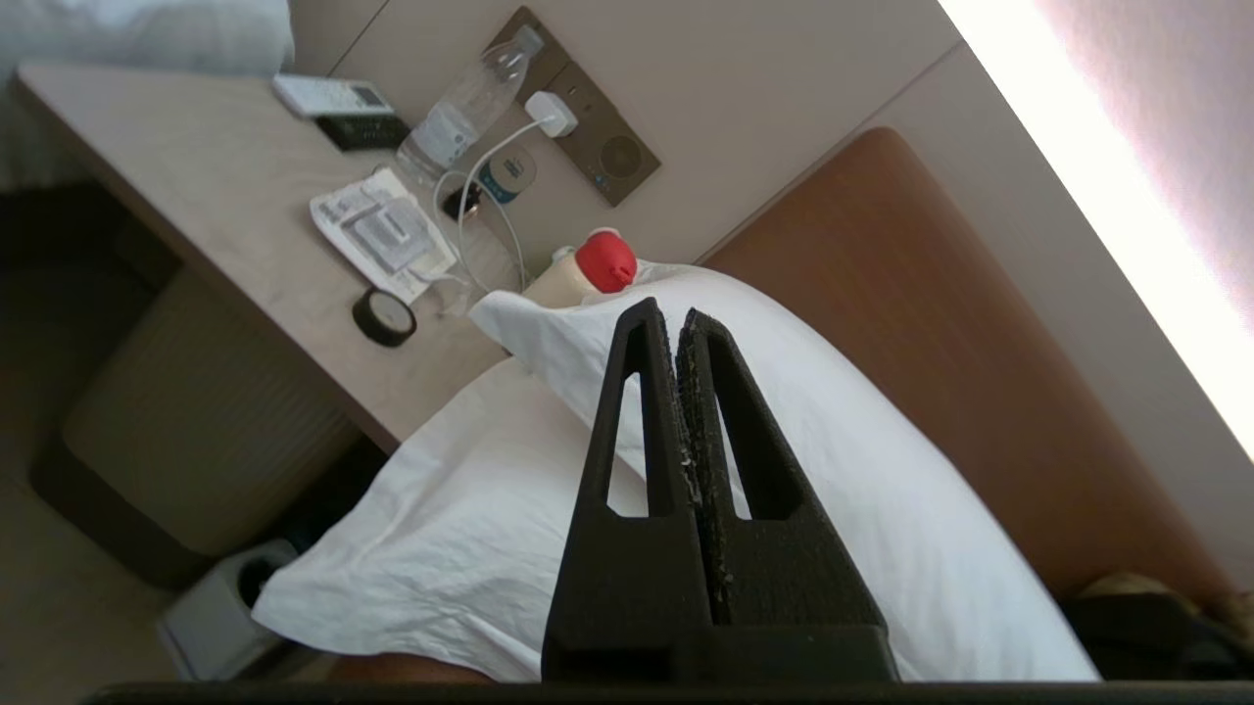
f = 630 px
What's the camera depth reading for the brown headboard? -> ~85.3 cm
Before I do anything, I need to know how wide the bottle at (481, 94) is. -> ~7.2 cm
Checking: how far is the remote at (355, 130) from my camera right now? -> ~79.3 cm
